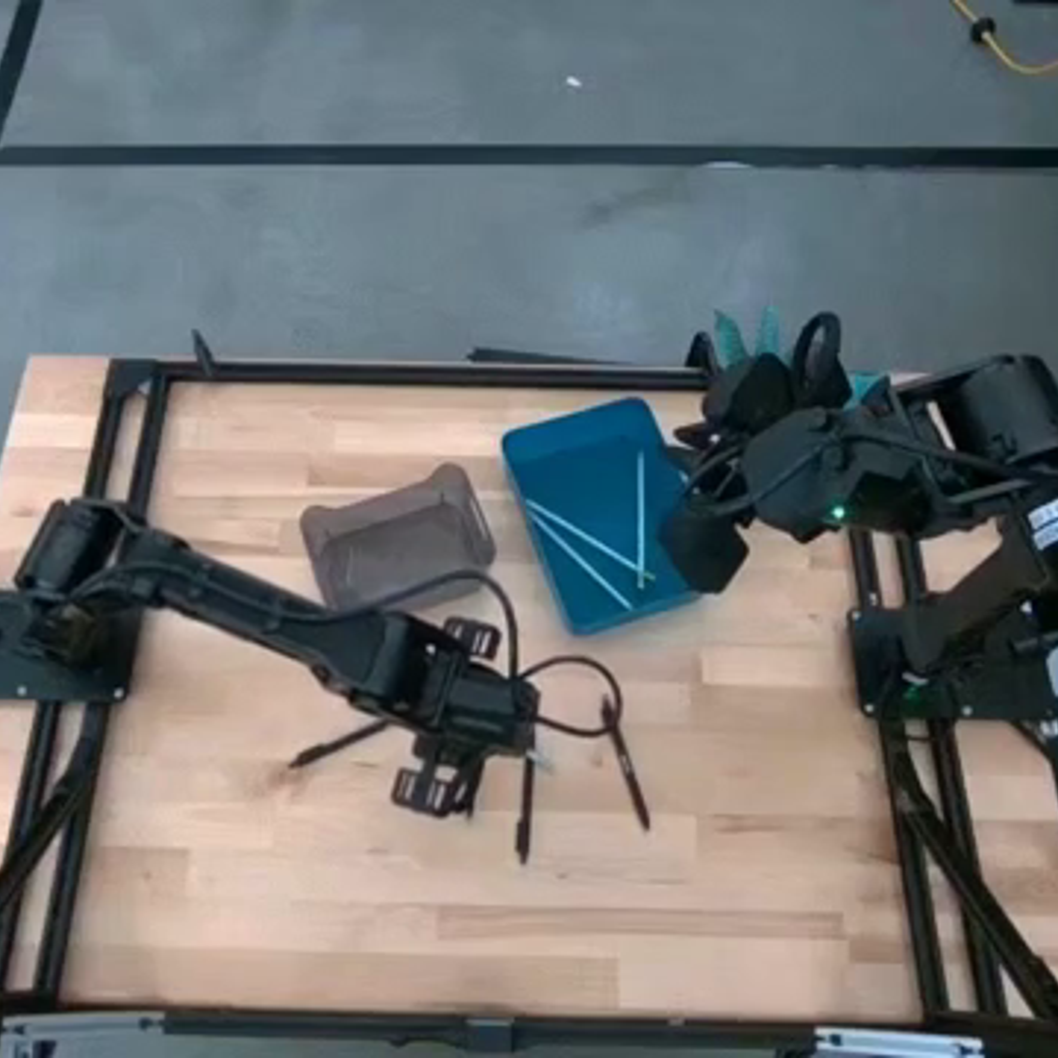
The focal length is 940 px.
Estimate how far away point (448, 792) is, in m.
0.835
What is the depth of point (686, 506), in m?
0.600
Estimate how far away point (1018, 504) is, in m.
0.483
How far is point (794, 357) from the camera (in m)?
0.633
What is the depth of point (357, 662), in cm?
69.4
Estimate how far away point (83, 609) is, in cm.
67.5
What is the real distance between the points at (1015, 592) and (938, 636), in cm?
14.1
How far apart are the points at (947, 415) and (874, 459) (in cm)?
6.8
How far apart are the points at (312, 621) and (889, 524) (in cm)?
39.9
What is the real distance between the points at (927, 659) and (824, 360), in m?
0.408
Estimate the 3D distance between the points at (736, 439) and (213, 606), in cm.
37.7
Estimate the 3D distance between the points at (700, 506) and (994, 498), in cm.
16.7
